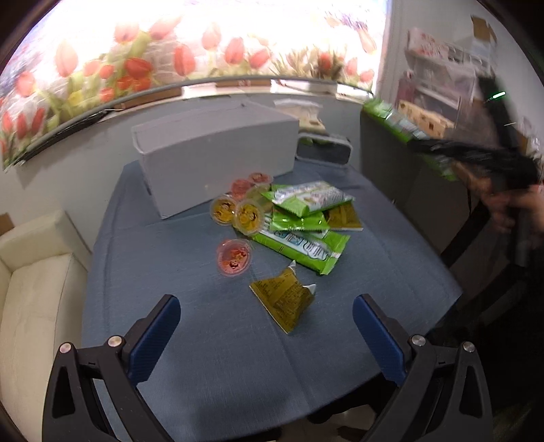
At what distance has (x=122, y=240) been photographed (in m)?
0.277

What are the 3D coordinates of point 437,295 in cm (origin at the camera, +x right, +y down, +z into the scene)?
(26.5, 9.5, 24.0)

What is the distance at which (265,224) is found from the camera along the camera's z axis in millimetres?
291

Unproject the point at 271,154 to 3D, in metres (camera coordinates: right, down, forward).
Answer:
(0.005, -0.151, 0.372)

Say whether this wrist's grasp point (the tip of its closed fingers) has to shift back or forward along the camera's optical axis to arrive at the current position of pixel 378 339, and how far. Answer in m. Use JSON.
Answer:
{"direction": "back", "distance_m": 0.053}

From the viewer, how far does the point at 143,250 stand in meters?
0.269

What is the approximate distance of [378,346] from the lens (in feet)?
0.251

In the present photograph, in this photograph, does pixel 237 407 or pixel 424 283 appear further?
pixel 424 283

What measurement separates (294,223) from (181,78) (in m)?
0.525

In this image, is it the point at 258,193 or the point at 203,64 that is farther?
the point at 203,64

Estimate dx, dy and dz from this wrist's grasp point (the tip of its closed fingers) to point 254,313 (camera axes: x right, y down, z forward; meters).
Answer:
(-0.016, 0.053, 0.092)

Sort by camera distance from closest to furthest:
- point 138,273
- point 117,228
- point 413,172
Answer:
point 138,273
point 117,228
point 413,172

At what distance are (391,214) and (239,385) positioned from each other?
385 millimetres

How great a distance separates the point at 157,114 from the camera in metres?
0.483

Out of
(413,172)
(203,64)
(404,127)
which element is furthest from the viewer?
(413,172)

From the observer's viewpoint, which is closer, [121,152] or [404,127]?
[404,127]

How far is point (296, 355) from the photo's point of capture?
19.2cm

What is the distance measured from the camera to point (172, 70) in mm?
394

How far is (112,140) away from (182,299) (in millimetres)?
591

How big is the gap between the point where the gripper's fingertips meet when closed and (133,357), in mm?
90

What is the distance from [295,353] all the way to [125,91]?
68.8cm

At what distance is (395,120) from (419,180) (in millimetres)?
1279

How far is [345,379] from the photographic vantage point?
0.564ft

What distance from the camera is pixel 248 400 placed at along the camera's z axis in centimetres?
15.6

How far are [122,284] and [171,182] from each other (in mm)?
164

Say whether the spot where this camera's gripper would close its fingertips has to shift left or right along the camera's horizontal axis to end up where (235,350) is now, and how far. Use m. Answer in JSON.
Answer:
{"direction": "left", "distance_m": 0.034}

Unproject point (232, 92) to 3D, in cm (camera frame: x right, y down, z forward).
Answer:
(-11.1, -43.5, 52.6)
